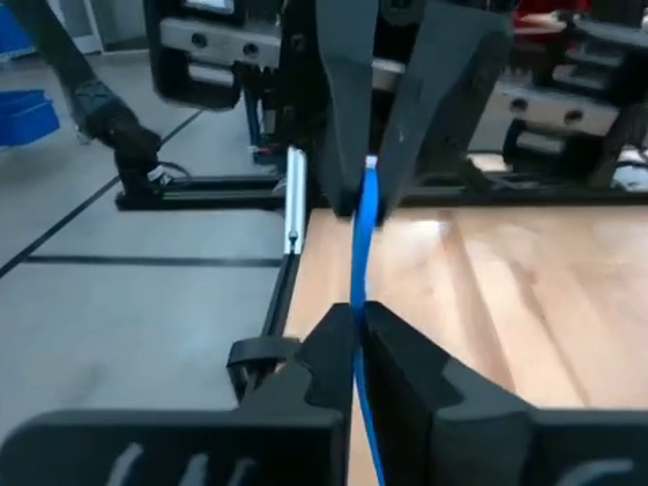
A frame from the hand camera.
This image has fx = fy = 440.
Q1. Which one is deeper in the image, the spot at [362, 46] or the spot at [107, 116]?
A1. The spot at [107, 116]

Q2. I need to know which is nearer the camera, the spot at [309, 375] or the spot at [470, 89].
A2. The spot at [309, 375]

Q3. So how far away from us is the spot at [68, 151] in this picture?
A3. 362.5 cm

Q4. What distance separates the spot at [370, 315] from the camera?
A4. 9.7 cm

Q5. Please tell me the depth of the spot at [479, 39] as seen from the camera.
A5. 13.7 cm

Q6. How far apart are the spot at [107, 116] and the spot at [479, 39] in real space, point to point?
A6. 52.9 cm

